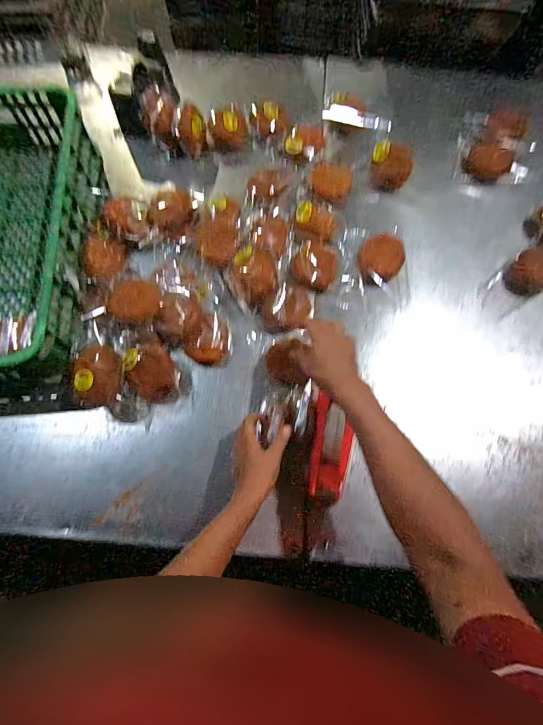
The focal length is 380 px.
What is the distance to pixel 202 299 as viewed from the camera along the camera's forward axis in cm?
73.0

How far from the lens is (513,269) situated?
773 millimetres

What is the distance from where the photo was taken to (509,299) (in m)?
0.775

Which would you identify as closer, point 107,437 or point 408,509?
point 408,509

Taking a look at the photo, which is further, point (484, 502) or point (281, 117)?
point (281, 117)

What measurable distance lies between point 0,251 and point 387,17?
1172mm

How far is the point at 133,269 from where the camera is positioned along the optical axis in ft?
2.578

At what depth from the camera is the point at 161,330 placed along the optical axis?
0.706 metres

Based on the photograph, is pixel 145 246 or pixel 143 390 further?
pixel 145 246

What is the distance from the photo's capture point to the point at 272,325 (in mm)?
725

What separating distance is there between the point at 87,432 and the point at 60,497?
12.0cm

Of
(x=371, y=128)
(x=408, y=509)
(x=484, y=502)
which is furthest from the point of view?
(x=371, y=128)

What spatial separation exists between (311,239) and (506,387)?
483mm

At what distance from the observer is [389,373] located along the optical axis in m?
0.733

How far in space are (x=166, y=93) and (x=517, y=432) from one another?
1082mm

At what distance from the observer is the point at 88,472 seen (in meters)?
0.685

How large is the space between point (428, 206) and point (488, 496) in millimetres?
648

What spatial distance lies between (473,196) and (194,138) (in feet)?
2.209

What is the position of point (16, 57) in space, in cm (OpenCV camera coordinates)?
(-71.0, -84.8, 104.6)

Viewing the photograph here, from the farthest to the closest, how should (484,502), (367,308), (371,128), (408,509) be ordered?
(371,128) > (367,308) > (484,502) > (408,509)

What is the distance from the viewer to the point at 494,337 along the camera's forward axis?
755mm

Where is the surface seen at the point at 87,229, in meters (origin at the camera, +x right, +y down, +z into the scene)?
(-0.368, -0.265, 0.751)

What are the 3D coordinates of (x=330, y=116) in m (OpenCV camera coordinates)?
(0.143, -0.593, 0.905)
